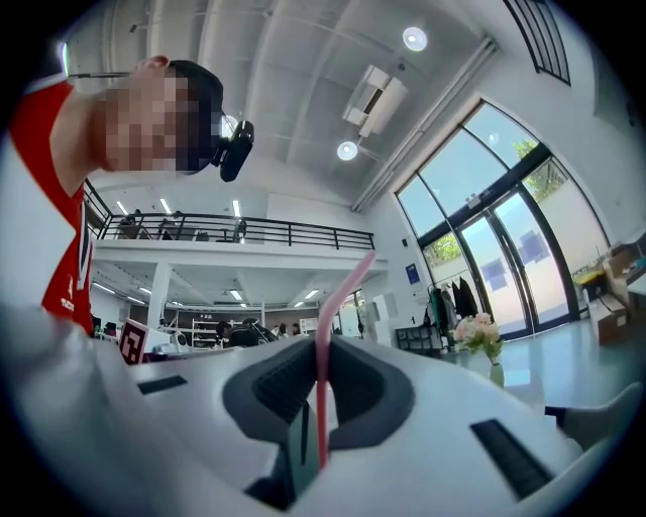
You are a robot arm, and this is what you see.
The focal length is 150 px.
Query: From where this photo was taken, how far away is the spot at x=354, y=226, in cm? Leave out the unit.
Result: 468.9
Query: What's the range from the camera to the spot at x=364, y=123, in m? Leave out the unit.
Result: 2.851
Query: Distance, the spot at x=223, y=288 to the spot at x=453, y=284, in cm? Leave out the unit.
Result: 601.0
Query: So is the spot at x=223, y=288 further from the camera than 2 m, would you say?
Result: Yes
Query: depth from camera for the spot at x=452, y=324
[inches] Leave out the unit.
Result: 85.1
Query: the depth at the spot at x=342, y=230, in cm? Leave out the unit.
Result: 415.9
